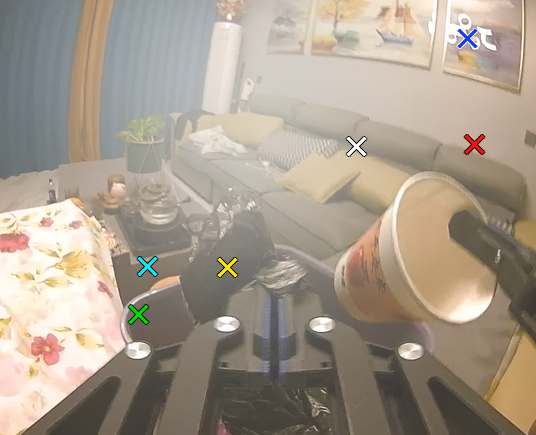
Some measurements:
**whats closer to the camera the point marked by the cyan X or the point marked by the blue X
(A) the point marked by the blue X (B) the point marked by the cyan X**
(B) the point marked by the cyan X

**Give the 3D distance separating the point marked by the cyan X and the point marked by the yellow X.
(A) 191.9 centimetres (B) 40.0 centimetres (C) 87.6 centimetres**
(C) 87.6 centimetres

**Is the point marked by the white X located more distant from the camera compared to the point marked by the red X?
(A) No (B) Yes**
(B) Yes

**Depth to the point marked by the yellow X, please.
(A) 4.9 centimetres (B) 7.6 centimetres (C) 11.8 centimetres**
(C) 11.8 centimetres

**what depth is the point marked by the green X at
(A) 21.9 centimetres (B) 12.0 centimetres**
(A) 21.9 centimetres

